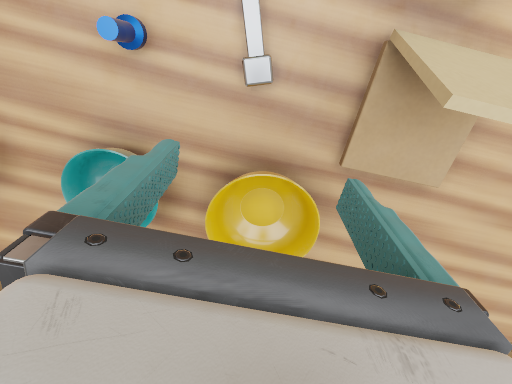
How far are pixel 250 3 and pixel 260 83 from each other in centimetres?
7.4

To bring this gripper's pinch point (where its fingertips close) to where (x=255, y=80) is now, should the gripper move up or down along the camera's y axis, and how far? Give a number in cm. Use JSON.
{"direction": "up", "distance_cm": 11.1}

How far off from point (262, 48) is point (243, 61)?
2.4 centimetres

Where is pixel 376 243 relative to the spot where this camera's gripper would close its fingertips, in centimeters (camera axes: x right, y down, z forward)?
(5.3, 3.5, -5.3)

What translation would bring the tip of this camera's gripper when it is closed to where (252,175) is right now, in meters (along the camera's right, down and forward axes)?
(-0.008, -0.008, 0.116)

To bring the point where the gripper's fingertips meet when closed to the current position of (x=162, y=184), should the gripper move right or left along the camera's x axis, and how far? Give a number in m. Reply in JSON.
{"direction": "left", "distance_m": 0.056}

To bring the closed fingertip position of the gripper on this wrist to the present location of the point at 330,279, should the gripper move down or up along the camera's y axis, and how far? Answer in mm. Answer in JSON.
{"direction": "down", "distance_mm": 33}

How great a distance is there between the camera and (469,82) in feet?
0.651

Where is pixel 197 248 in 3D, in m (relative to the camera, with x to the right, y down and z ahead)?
(-0.015, 0.014, 0.071)

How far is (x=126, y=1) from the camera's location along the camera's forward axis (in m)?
0.281

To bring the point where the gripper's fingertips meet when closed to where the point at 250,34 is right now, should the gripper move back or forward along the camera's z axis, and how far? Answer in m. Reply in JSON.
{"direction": "forward", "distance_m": 0.100}

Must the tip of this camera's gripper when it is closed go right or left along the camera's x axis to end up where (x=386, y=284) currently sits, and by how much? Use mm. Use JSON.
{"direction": "right", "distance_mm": 31}

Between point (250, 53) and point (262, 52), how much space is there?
0.013 metres

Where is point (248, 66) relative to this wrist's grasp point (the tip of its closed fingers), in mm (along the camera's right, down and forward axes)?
(-12, -123, 111)

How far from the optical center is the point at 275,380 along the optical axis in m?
0.045

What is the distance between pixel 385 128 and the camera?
0.318 meters

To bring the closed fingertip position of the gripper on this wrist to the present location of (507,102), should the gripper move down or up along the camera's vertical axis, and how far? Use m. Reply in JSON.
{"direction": "up", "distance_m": 0.049}

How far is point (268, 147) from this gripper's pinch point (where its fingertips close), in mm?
166

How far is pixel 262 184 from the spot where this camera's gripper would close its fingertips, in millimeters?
170

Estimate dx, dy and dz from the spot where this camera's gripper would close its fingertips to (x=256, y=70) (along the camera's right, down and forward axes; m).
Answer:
(-0.003, -0.120, 0.113)
